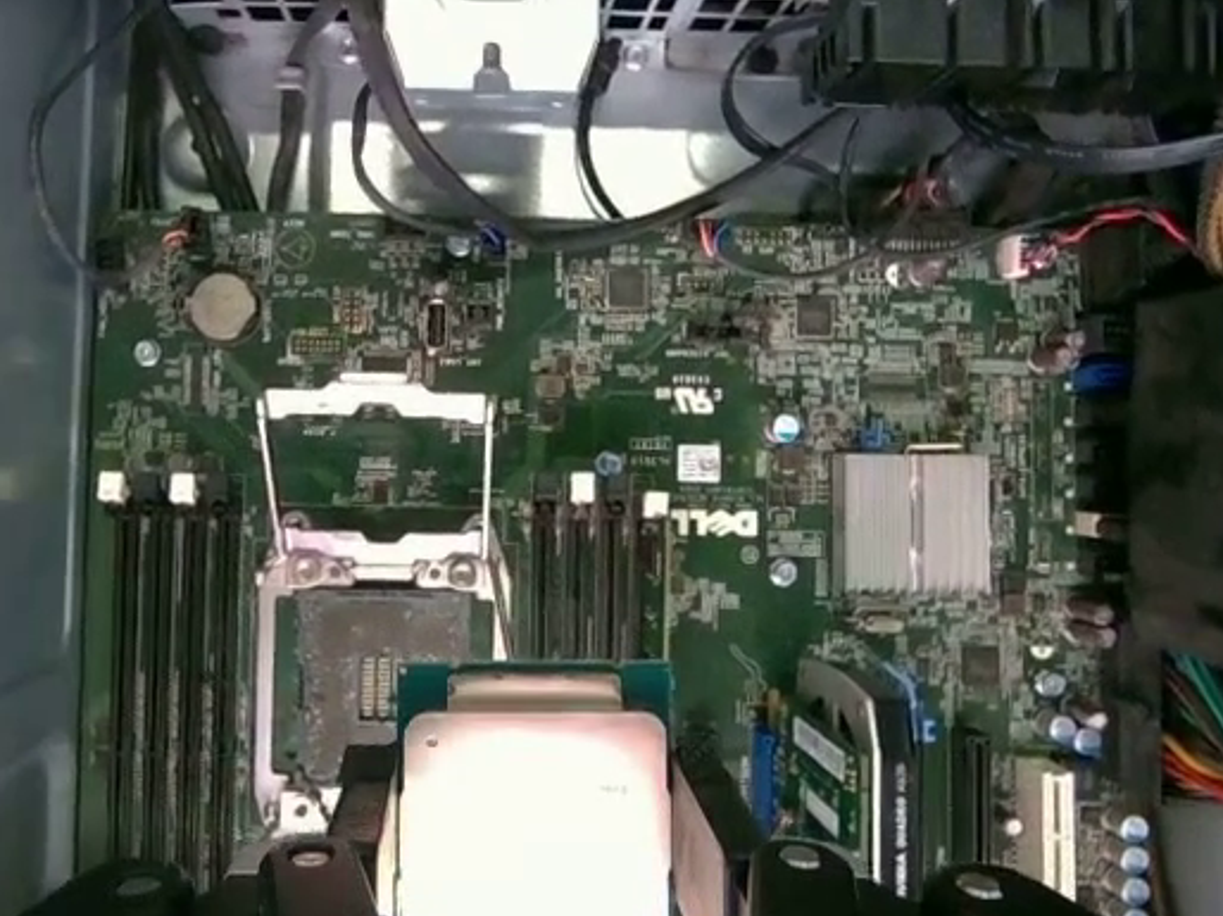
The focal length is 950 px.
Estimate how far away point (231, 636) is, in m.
0.281
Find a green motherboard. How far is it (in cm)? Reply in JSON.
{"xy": [788, 491], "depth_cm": 28.8}
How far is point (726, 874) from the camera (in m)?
0.113
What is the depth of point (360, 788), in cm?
13.1
